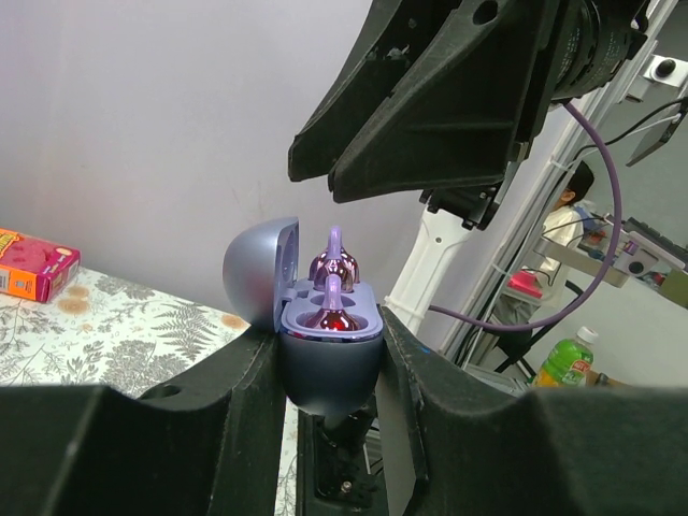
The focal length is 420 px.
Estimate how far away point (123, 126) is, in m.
0.660
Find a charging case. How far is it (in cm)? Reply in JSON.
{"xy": [328, 368], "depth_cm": 10.1}
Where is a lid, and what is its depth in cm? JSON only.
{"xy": [261, 258], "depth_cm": 10.0}
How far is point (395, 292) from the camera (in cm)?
50.3
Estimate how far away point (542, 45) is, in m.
0.155
